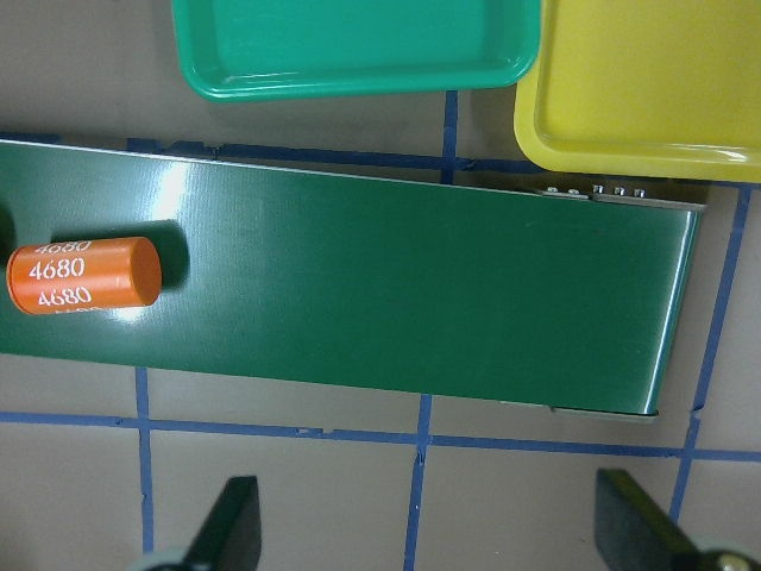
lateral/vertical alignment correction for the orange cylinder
Left by 20 cm, up by 4 cm
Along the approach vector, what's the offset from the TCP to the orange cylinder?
19 cm
